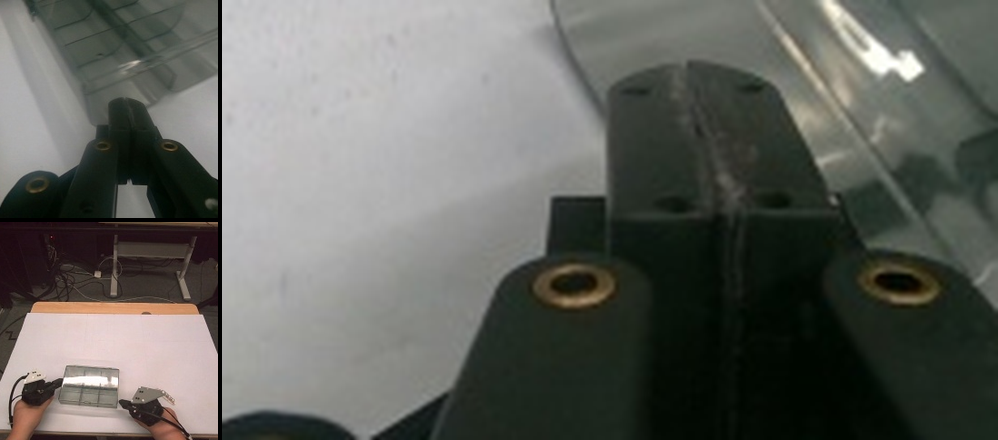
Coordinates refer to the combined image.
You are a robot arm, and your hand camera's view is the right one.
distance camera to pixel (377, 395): 11.5 cm
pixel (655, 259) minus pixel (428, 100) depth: -5.6 cm
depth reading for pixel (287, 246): 12.2 cm
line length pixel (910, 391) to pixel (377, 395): 7.2 cm
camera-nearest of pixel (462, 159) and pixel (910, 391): pixel (910, 391)
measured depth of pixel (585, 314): 7.2 cm
